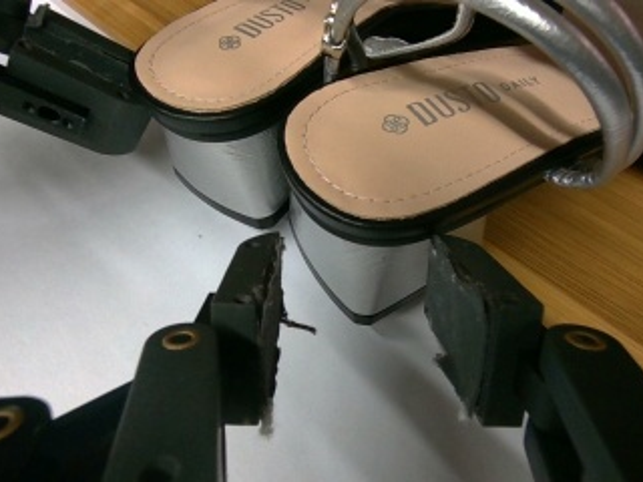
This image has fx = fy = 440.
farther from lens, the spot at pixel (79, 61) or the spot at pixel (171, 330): spot at pixel (79, 61)
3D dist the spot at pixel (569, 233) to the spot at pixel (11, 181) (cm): 23.4
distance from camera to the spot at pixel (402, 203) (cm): 10.4
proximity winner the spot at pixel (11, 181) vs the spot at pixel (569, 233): spot at pixel (569, 233)
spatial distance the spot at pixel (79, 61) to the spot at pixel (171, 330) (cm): 10.4
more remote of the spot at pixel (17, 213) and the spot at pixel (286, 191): spot at pixel (17, 213)
